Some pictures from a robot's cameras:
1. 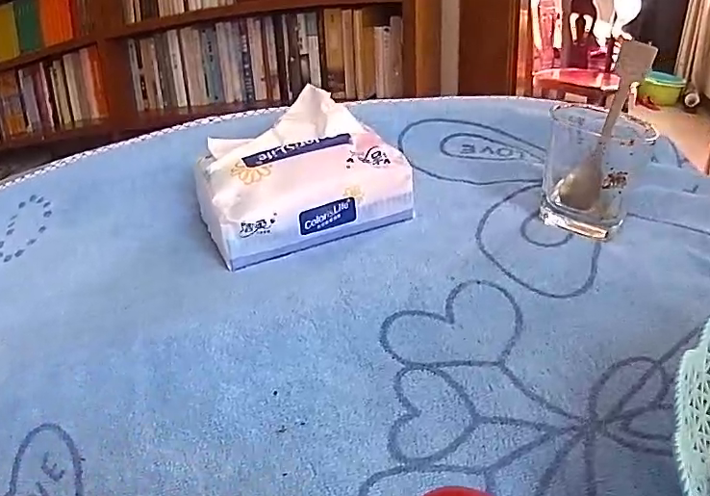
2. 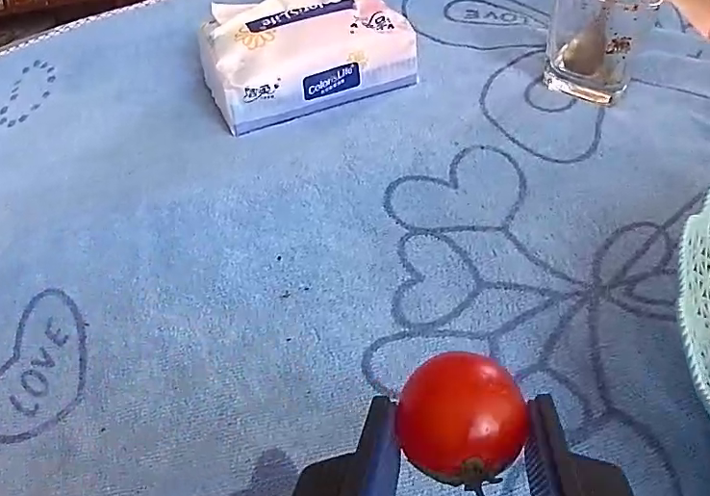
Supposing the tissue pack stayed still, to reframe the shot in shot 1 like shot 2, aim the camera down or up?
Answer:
Down.
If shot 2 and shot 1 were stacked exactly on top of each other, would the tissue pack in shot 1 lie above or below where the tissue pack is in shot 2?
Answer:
Below.
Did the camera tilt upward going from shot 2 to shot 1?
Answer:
Yes.
